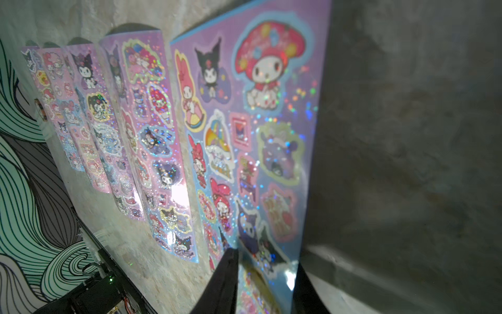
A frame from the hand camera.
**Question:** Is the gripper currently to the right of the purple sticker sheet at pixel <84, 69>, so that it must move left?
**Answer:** yep

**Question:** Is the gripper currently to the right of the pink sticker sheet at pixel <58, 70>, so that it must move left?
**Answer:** yep

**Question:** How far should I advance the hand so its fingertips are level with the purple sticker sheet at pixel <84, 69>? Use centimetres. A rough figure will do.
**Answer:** 9 cm or so.

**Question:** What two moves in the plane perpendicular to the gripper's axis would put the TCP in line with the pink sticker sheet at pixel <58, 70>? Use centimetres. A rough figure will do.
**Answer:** You'd move 20 cm left and 8 cm up.

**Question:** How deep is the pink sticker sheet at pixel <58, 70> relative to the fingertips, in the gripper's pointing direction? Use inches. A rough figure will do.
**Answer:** 5 in or so.

